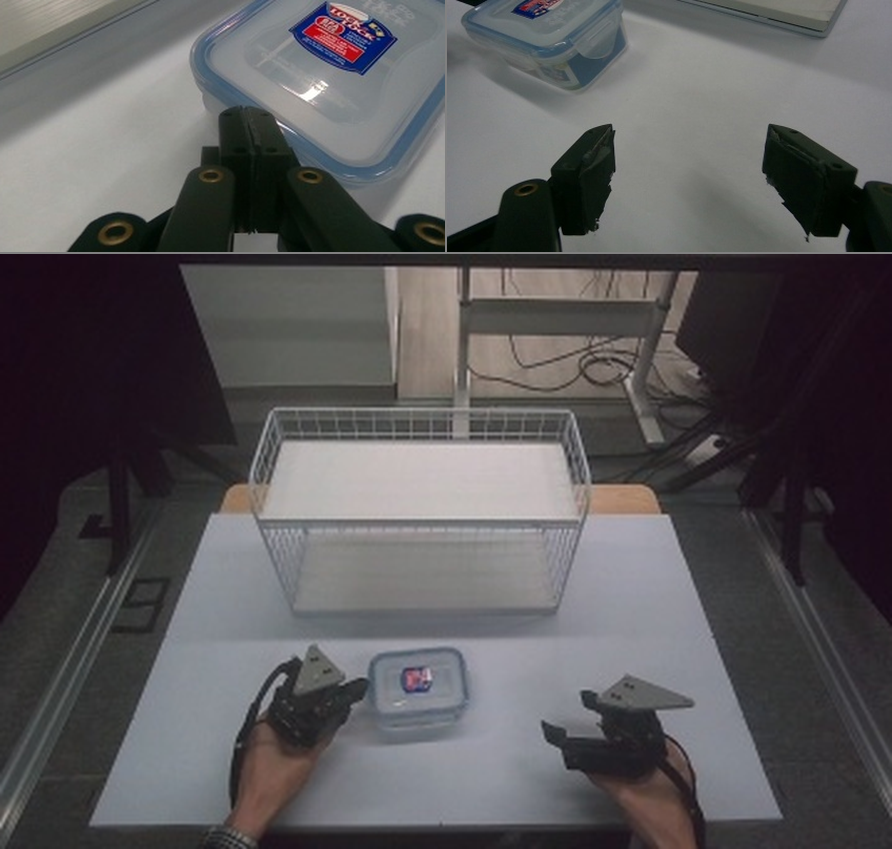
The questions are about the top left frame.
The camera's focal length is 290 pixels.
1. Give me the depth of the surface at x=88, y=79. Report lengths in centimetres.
18.0 centimetres
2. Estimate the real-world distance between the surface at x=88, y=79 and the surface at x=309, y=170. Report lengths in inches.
6.0 inches
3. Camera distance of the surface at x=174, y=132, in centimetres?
16.0 centimetres
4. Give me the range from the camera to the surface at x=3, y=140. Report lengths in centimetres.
15.6 centimetres
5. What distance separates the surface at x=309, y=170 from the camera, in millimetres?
79 millimetres
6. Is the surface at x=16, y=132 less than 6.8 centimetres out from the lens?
no
